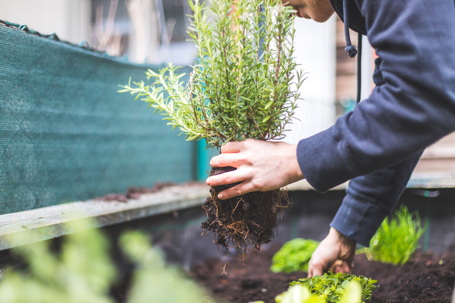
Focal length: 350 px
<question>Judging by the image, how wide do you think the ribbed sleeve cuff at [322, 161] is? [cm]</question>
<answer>7.5 cm.</answer>
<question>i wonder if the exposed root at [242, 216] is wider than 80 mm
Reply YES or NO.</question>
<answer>YES.</answer>
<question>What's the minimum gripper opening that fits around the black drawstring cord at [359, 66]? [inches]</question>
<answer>0.3 in.</answer>
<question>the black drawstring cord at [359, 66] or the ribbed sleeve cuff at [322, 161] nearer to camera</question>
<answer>The ribbed sleeve cuff.</answer>
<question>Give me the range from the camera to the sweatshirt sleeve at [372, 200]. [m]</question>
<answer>0.678 m.</answer>
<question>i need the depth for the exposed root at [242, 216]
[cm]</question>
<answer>57.4 cm.</answer>
